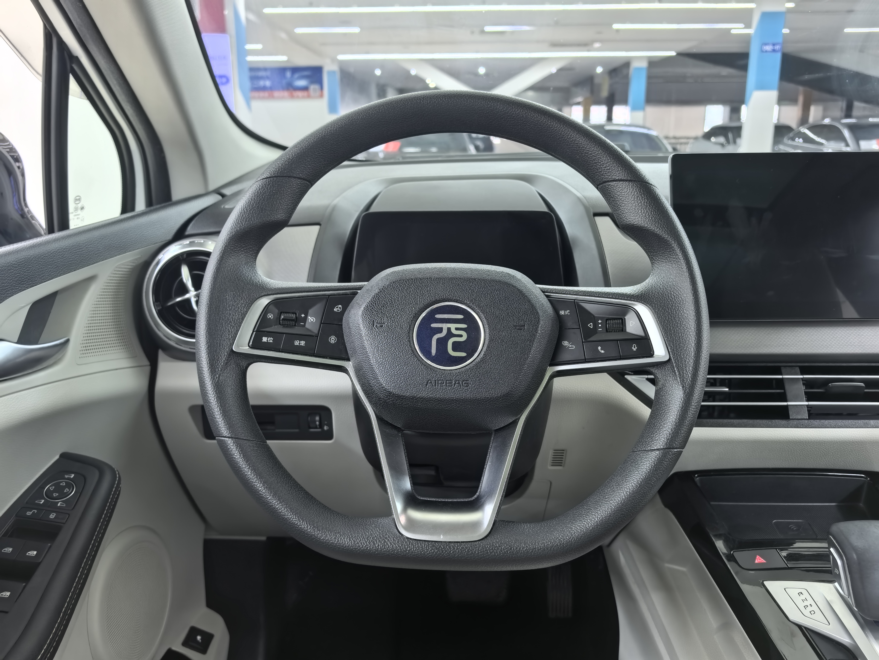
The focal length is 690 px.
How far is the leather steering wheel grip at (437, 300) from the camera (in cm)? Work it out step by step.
Edges: (197, 331), (707, 331)
Actual size ≈ 39.7 cm
Size in the image = 707 - 197 = 510 px
Depth = focal length * actual size / size in the image = 690 * 39.7 / 510 = 53.7 cm
